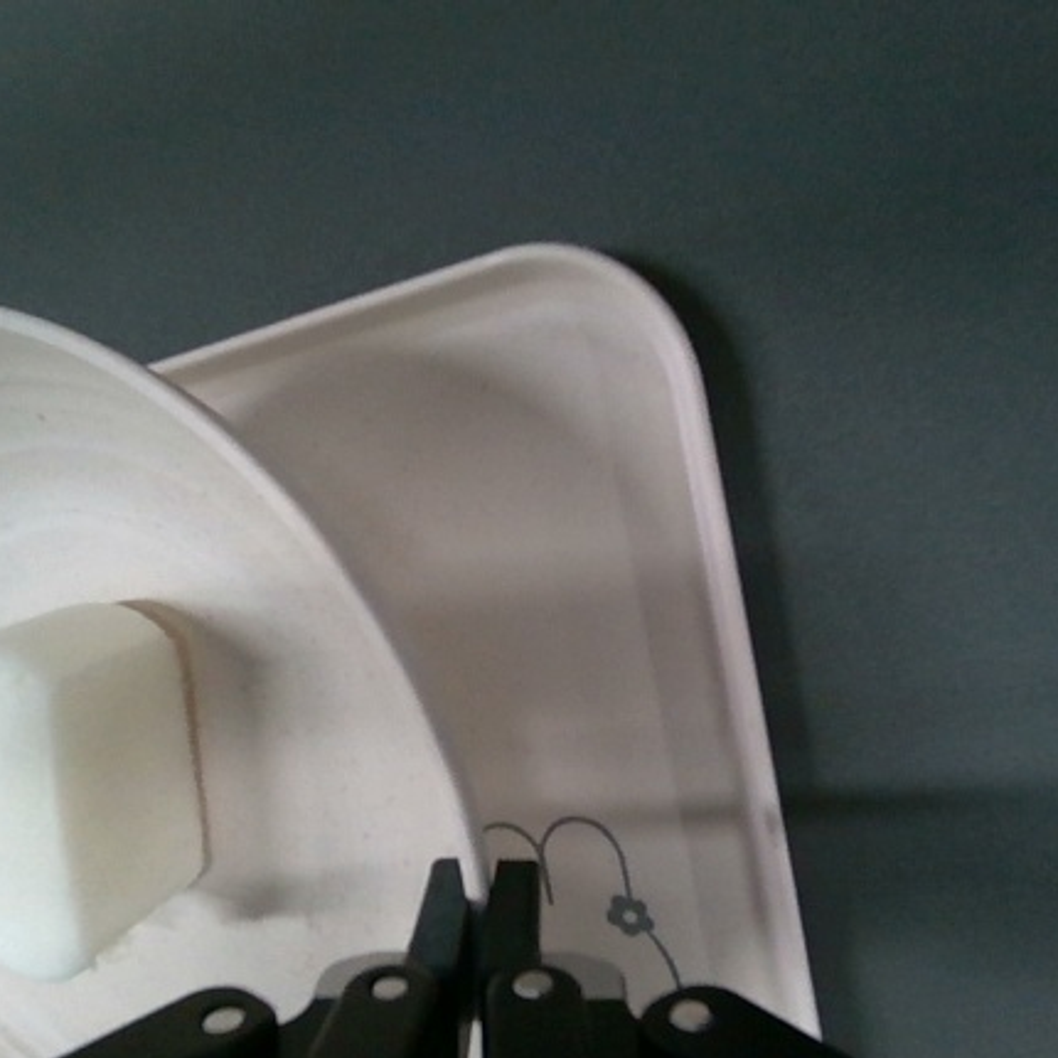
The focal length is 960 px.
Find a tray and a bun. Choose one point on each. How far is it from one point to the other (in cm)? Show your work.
Tray: pixel (596, 594), depth: about 20.6 cm
Bun: pixel (50, 783), depth: about 17.0 cm
Difference in the image plane: about 10.6 cm
Depth difference = 20.6 - 17.0 = 3.6 cm
Straight-line distance = sqrt(difference in the image plane^2 + depth difference^2) = sqrt(10.6^2 + 3.6^2) = 11.2 cm
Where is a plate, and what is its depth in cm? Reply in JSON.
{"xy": [8, 471], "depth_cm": 18.1}
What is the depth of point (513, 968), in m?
0.125
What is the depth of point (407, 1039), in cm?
11.0
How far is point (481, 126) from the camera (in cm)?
20.2
